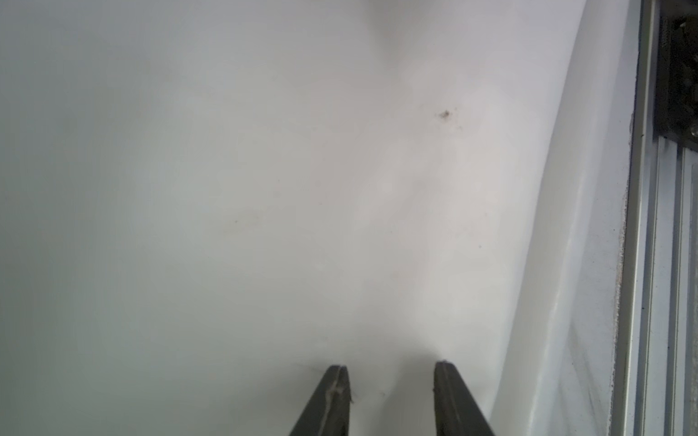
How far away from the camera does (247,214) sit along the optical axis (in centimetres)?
11.1

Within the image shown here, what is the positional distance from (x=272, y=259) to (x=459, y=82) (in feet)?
0.309

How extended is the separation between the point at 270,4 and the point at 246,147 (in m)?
0.050

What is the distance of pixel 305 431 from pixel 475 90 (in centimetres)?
11.6

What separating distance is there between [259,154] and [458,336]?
98 mm

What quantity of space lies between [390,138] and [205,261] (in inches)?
3.01

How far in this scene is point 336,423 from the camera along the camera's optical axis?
0.081 meters

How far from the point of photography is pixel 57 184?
0.345ft

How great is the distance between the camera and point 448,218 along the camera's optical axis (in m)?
0.111

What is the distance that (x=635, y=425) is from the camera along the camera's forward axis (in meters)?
0.213

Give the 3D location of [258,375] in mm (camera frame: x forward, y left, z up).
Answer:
(113, 31, -51)

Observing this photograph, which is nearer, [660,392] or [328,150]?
[328,150]

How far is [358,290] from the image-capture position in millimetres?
117

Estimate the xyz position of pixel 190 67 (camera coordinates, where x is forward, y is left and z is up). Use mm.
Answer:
(109, 54, 49)

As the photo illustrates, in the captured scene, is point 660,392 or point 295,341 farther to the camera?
point 660,392

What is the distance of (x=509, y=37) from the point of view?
11.1 cm

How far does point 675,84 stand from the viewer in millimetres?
240

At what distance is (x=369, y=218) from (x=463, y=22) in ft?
0.260

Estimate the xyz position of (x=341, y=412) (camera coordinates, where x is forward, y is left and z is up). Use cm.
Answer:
(8.8, 0.1, -5.0)

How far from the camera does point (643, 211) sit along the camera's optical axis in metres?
0.230
